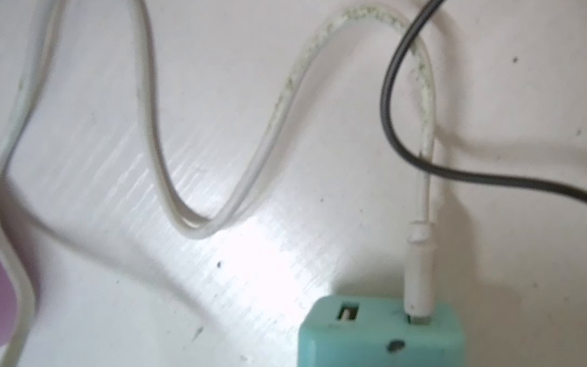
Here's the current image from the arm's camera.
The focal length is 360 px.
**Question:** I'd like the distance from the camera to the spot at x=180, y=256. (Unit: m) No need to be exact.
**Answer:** approximately 0.12 meters

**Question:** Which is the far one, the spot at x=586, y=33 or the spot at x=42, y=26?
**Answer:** the spot at x=42, y=26

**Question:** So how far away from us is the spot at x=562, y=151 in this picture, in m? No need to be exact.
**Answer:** approximately 0.09 meters

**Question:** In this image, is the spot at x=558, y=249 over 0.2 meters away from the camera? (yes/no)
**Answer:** no

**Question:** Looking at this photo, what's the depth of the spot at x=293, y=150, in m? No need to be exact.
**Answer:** approximately 0.11 meters

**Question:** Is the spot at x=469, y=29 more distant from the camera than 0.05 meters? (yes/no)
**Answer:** yes

